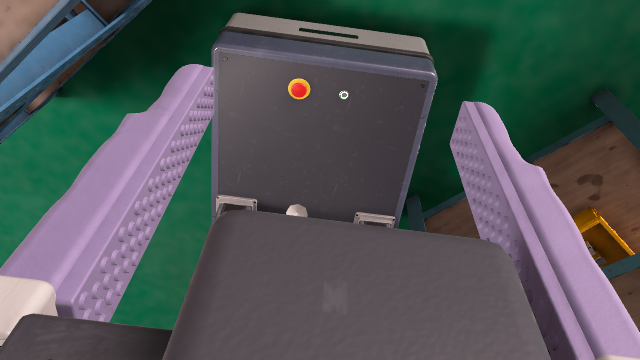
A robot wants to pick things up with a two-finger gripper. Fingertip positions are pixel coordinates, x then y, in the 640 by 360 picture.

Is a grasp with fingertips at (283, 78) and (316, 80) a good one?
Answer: No

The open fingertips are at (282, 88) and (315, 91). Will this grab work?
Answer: Yes

